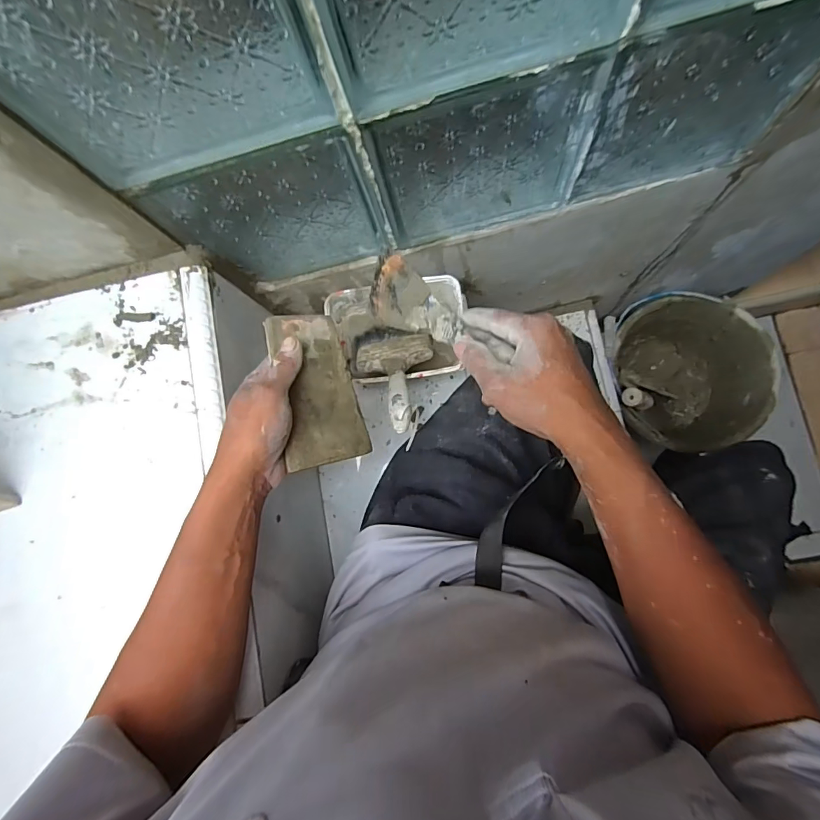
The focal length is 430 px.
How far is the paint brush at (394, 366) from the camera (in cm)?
51.8
